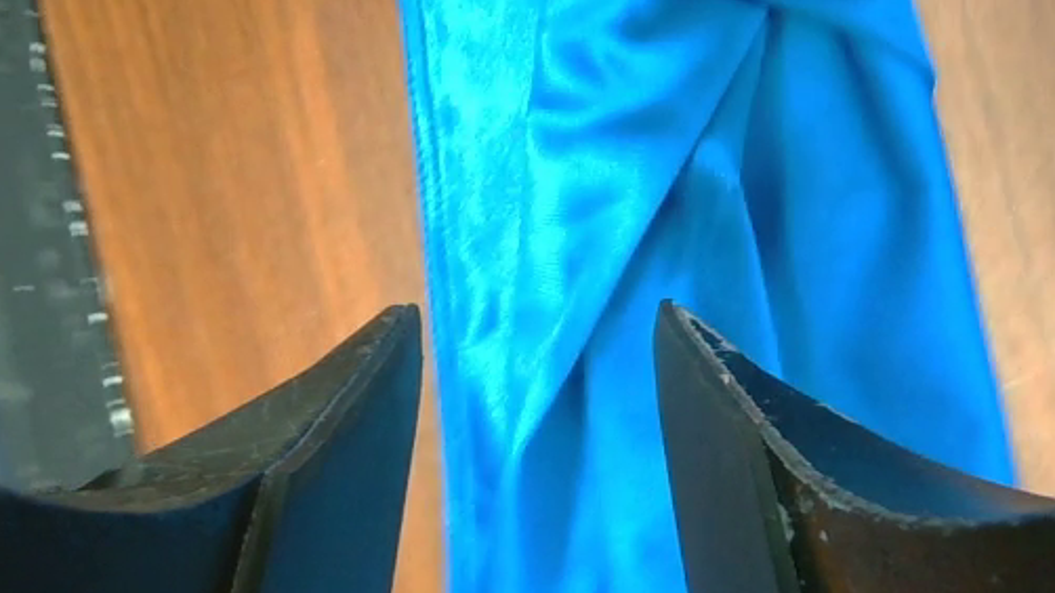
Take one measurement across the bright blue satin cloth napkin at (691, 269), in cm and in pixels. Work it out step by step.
Real size ≈ 14.5 cm
Endpoints: (429, 290), (963, 248)
Size in pixels = sqrt((963 - 429)^2 + (290 - 248)^2) = 536 px
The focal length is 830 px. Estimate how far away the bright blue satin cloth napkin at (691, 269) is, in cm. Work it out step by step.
Depth = focal length * real size / size in pixels = 830 * 14.5 / 536 = 22.5 cm
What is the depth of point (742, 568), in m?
0.087
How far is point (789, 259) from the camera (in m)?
0.216
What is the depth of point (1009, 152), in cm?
20.3
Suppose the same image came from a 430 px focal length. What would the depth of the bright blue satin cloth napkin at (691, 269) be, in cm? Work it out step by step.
Depth = focal length * real size / size in pixels = 430 * 14.5 / 536 = 11.6 cm
